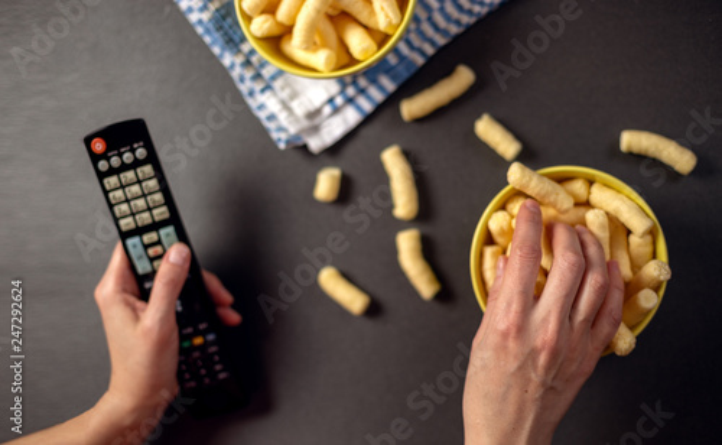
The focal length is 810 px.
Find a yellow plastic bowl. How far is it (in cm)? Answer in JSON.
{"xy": [560, 176], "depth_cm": 54.0}
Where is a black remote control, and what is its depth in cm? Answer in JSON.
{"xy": [148, 249], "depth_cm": 56.6}
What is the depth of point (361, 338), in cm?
59.7
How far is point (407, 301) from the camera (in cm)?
59.5
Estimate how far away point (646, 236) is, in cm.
52.0
